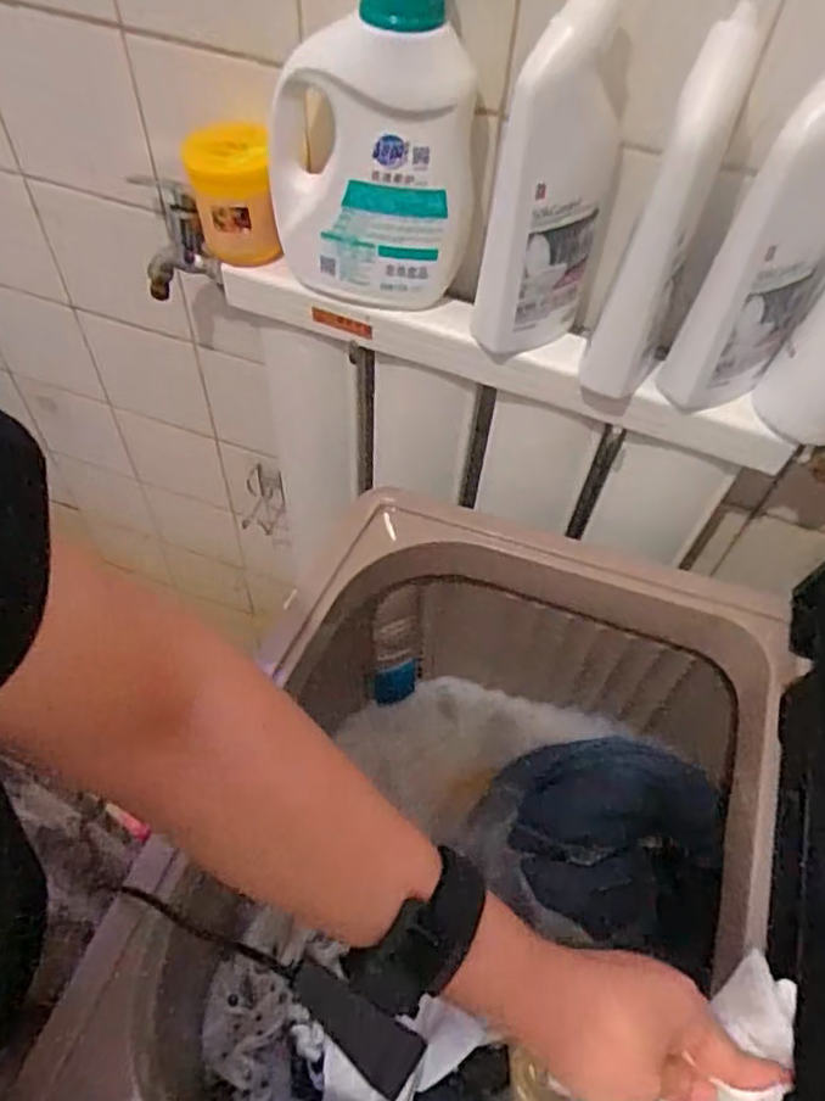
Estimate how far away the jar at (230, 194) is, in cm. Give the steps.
Opposite edges: (222, 122), (239, 267)
True size ≈ 12.0 cm
Size in pixels = √((239 − 222)² + (267 − 122)²) = 146 px
Focal length ≈ 760 px
Depth = focal length × true size ÷ size in pixels = 760 × 12.0 ÷ 146 = 62.5 cm
